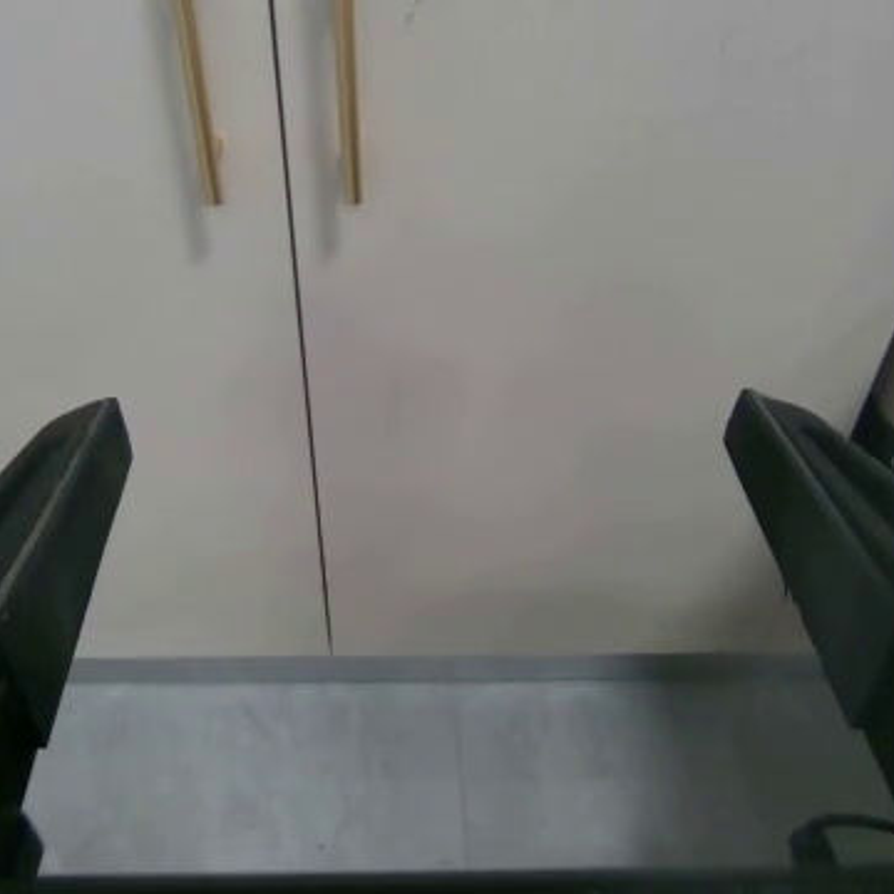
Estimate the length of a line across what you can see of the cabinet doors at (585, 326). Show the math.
Actual size ≈ 40.0 cm
Endpoints: (306, 326), (892, 326)
Size in pixels = 892 - 306 = 586 px
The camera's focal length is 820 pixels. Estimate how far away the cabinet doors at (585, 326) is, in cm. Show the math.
Distance = focal length · actual size / size in pixels = 820 · 40.0 / 586 = 56.0 cm
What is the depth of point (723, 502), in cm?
65.4
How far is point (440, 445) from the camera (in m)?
0.617
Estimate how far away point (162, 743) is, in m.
0.832
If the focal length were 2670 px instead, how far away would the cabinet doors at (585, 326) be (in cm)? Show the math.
Distance = focal length · actual size / size in pixels = 2670 · 40.0 / 586 = 182.3 cm
